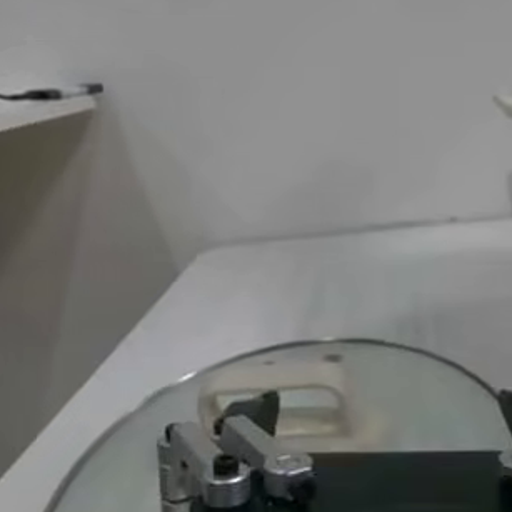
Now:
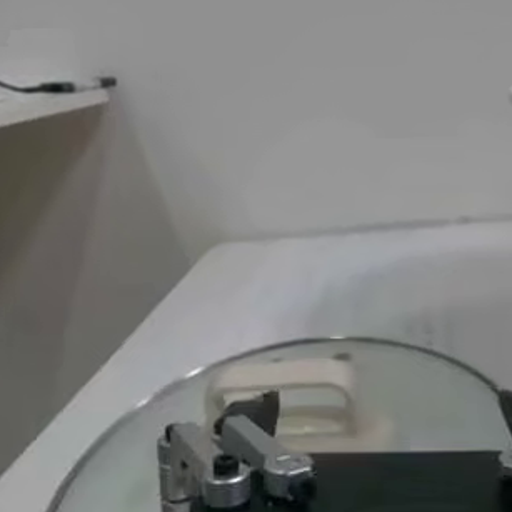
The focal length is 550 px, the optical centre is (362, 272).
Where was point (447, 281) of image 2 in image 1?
[437, 280]
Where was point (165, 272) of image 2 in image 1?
[156, 277]
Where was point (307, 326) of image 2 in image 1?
[299, 328]
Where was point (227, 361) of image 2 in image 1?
[220, 364]
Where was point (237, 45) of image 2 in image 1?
[223, 50]
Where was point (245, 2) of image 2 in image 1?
[231, 6]
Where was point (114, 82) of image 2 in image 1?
[100, 88]
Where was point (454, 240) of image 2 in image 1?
[443, 240]
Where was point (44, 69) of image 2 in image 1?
[29, 76]
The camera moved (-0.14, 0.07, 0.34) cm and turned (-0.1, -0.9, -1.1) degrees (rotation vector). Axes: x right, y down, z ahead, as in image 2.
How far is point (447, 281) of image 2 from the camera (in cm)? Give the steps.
Match in image 1: (437, 280)
Lens distortion: small
Corrected for the turn = (437, 280) rotated by (0.1, 0.9, 1.1) degrees = (446, 281)
Parallax in x = 446 - 447 = -1 px, too small to triangulate
Depth ≈ 54.5 cm
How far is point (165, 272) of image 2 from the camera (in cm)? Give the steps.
Match in image 1: (156, 277)
Lens distortion: small
Corrected for the turn = (156, 277) rotated by (0.1, 0.9, 1.1) degrees = (166, 272)
Parallax in x = 166 - 165 = 1 px, too small to triangulate
Depth ≈ 75.3 cm
